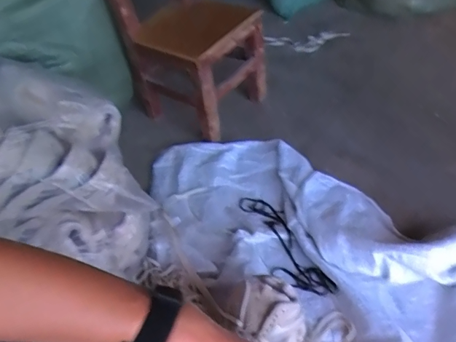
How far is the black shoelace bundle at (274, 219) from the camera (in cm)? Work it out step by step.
Opposite edges: (247, 197), (317, 294)
True span: about 28.7 cm
Span in the image = sqrt((317 - 247)^2 + (294 - 197)^2) = 120 px
Focal length: about 420 px
Distance from the camera = focal length * true span / span in the image = 420 * 28.7 / 120 = 100.5 cm
